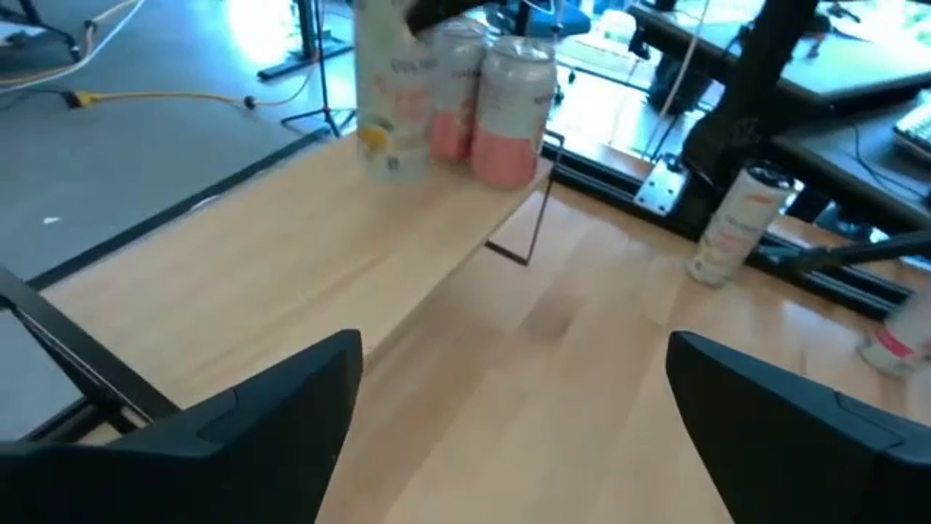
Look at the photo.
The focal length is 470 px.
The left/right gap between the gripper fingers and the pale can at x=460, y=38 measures 1.9 cm left.
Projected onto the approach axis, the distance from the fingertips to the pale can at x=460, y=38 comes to 33.4 cm.
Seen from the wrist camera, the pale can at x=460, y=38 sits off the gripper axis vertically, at 10.1 cm up.
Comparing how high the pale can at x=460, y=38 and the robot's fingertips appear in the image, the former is higher.
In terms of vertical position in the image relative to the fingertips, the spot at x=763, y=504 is further down.
